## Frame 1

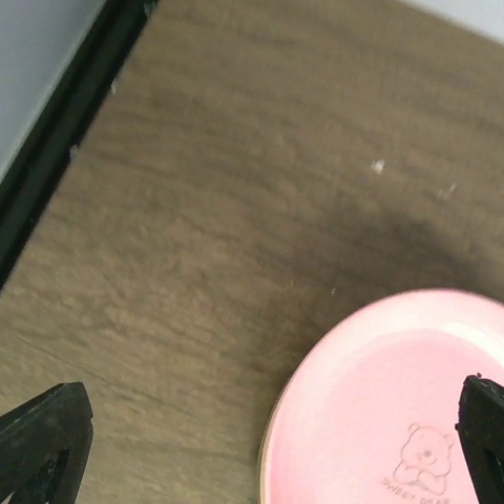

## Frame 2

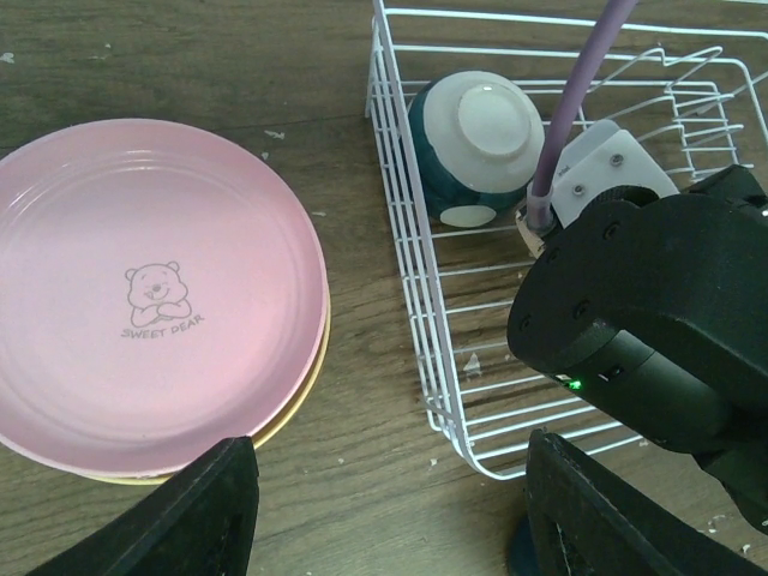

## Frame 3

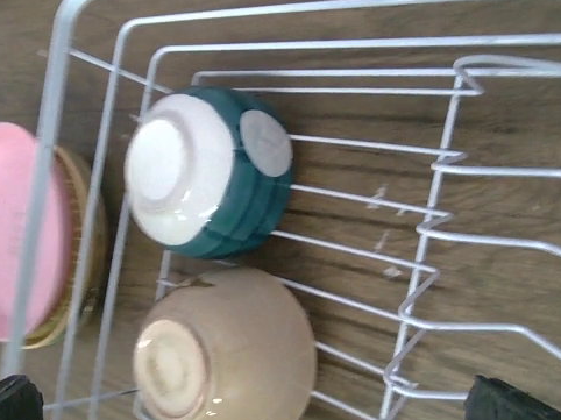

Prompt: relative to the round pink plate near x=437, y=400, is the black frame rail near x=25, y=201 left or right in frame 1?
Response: Left

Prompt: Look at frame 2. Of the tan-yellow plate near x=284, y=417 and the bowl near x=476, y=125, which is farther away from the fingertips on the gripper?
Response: The bowl

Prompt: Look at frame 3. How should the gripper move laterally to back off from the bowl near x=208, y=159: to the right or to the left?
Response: Right

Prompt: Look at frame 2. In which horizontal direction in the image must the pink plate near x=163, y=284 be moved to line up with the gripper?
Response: Right

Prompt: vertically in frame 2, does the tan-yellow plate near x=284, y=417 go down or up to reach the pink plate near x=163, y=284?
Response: Up

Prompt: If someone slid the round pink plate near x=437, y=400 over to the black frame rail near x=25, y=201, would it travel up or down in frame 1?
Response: Up

